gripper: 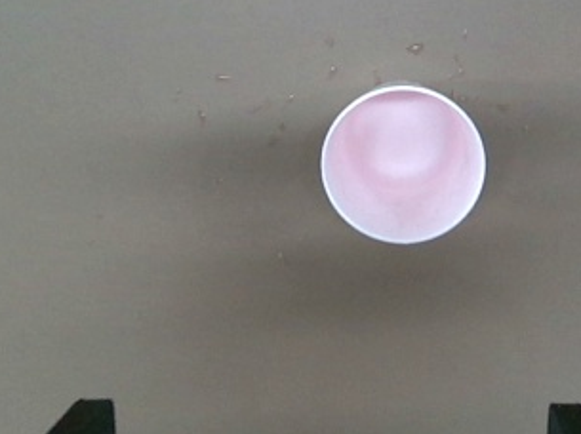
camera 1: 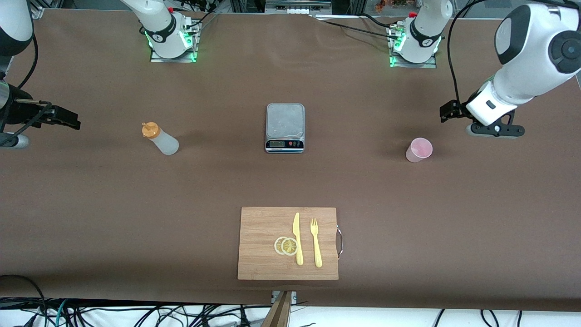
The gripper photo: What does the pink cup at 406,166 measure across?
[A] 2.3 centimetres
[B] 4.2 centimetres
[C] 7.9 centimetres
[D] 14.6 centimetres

[C]

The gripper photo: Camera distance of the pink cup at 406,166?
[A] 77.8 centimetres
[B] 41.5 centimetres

[B]

